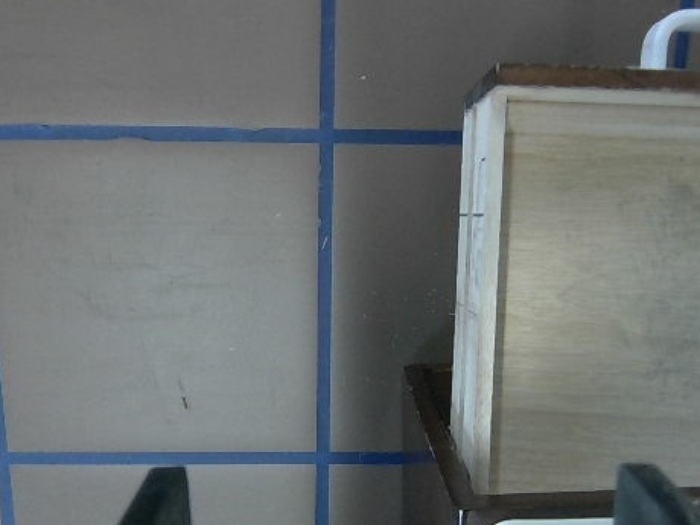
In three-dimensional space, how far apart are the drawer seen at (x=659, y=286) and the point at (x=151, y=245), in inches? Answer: Straight line: 12.9 inches.
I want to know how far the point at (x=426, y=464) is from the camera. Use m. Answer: Around 0.397 metres.
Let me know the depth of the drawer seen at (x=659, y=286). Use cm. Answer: The depth is 38.9 centimetres.
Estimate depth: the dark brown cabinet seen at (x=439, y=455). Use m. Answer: Close to 0.373 metres.
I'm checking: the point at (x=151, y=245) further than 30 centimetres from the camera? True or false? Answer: True.
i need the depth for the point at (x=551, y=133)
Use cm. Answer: I'd say 38.2 centimetres.
